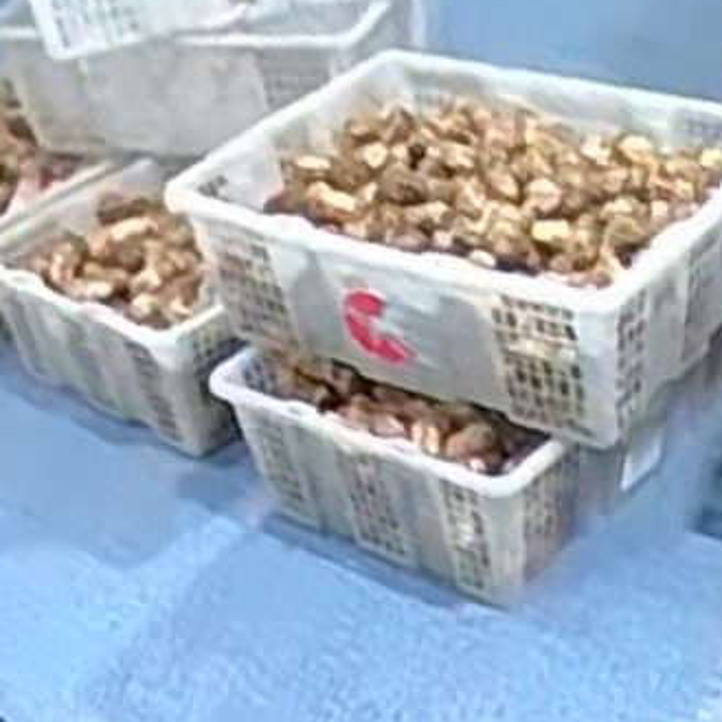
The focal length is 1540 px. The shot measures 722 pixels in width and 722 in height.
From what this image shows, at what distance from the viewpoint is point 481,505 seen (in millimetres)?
1211

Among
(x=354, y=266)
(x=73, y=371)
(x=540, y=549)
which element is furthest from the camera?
(x=73, y=371)

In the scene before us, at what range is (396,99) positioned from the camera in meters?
1.390

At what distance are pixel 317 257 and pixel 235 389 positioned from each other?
182 millimetres

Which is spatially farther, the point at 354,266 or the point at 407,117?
the point at 407,117

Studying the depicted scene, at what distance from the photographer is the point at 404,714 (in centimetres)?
121.2

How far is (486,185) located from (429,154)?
7.6 cm

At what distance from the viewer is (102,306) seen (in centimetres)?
146.5

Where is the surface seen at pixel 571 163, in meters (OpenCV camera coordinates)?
(0.175, -0.164, 1.279)

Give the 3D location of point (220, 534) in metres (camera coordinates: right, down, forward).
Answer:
(-0.126, 0.156, 1.394)

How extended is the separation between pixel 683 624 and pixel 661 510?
0.132 m

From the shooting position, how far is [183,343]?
1.427 meters

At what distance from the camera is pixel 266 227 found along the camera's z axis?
4.056 ft

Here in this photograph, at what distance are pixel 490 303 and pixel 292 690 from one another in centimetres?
36.0

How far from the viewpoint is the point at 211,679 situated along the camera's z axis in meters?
1.267

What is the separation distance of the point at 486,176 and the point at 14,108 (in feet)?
2.353

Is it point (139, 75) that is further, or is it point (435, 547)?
point (139, 75)

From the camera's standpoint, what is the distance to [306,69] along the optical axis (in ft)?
4.912

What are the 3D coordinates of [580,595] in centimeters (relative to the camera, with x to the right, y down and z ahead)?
(18.8, 20.2, 130.3)

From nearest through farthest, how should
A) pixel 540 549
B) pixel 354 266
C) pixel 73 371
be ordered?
pixel 354 266 → pixel 540 549 → pixel 73 371

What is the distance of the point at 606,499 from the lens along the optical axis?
1355 mm

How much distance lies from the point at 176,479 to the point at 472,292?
472 mm

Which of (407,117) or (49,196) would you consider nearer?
(407,117)
